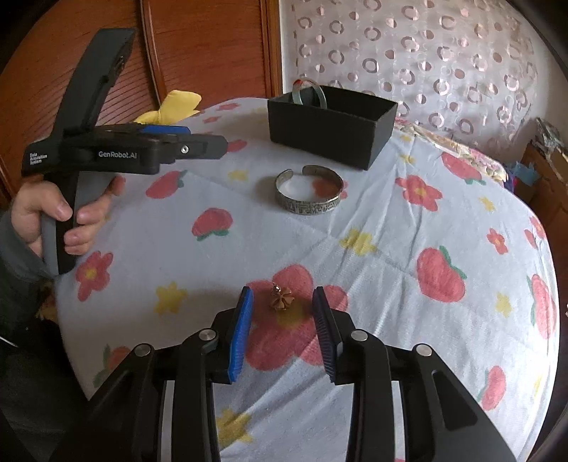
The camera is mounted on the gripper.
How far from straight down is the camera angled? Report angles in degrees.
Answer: 41
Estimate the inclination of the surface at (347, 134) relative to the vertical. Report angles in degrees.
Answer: 1
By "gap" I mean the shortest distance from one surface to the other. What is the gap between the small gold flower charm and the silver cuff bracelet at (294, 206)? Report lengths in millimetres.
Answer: 64
